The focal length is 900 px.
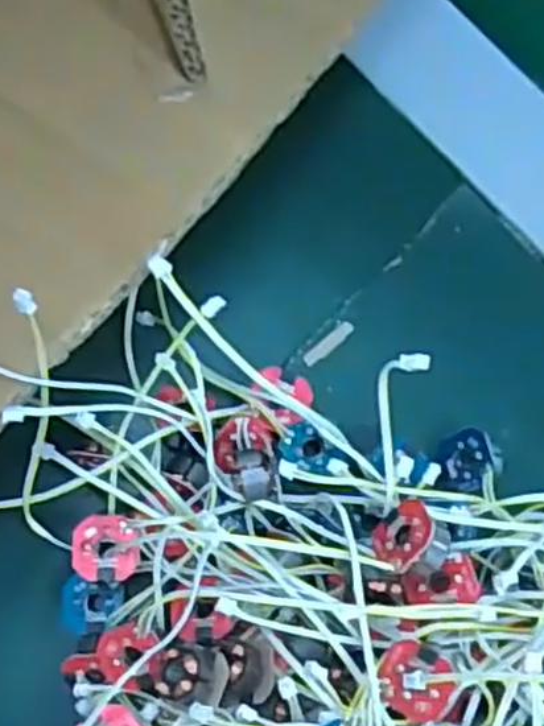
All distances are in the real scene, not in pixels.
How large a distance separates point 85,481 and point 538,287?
0.538 feet

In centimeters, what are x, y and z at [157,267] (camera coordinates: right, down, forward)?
(-2.8, -2.2, 22.2)

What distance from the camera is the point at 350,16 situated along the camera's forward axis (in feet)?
0.883

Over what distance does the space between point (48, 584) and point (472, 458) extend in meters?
0.136

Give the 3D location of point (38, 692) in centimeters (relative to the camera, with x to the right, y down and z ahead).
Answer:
(-7.1, 10.1, 25.9)

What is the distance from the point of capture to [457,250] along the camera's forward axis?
312 millimetres

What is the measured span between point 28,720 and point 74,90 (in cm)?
18.6

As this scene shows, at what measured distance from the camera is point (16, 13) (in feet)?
0.904

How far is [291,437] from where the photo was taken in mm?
280

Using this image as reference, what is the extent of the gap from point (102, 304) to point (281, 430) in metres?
0.075

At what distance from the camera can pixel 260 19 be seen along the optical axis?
266 millimetres

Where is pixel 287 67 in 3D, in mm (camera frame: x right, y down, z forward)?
(3, -79, 262)

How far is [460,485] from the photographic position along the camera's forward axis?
0.924ft

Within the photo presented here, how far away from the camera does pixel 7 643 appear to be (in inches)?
10.33

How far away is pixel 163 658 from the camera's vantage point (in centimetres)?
23.9

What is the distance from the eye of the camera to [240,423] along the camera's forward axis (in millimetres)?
274

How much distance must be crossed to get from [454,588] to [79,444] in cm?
11.6
